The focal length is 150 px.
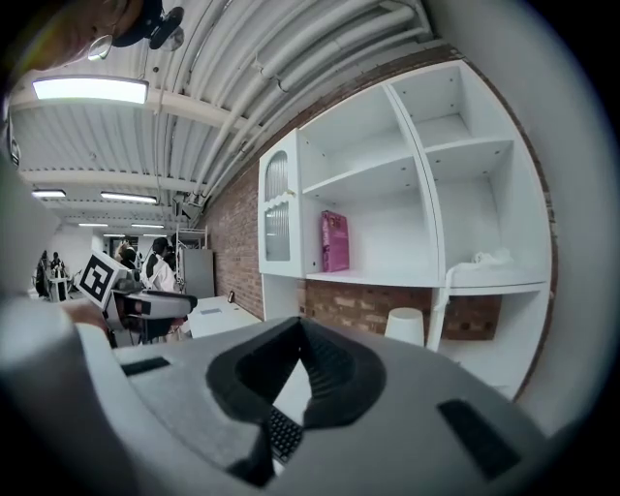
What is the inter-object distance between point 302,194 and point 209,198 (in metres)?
3.17

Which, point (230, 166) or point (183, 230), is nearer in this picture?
point (230, 166)

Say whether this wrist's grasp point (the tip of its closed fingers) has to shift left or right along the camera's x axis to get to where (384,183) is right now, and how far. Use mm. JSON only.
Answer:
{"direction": "right", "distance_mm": 272}

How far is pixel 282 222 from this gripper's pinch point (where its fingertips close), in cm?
52.5

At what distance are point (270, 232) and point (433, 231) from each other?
1.949ft

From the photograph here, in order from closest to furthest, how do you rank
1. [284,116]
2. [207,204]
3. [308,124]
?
[308,124]
[284,116]
[207,204]

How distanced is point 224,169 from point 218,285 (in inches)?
71.49

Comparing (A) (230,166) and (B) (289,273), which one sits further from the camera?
(A) (230,166)

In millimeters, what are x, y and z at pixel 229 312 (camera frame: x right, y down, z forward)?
(-843, 704, 1397)

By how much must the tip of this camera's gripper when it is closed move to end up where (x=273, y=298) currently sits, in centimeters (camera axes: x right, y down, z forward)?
(-17.0, 21.9, 63.2)

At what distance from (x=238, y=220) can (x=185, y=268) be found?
1.33 metres

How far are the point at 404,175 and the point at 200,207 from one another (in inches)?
143.83

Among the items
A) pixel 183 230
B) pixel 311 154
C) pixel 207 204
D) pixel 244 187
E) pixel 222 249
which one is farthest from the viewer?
pixel 207 204

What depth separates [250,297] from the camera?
1435 millimetres

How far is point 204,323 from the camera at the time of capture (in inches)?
42.47

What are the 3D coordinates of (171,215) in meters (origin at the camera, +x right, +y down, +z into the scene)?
(-3.351, -0.787, 2.825)

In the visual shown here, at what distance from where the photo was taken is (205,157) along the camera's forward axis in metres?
1.80

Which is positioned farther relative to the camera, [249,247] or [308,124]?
[249,247]

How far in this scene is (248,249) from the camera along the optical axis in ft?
4.79

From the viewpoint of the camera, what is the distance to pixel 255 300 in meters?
1.36

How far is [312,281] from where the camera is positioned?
882mm

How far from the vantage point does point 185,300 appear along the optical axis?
0.18 meters

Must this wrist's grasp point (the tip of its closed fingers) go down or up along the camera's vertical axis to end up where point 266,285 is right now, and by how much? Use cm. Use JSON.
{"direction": "down", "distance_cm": 14.0}

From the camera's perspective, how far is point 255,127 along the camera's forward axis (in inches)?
44.31

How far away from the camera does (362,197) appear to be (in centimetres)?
57.9

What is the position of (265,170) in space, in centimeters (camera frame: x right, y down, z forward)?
(-21.5, -40.2, 69.6)

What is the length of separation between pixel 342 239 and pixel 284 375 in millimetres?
579
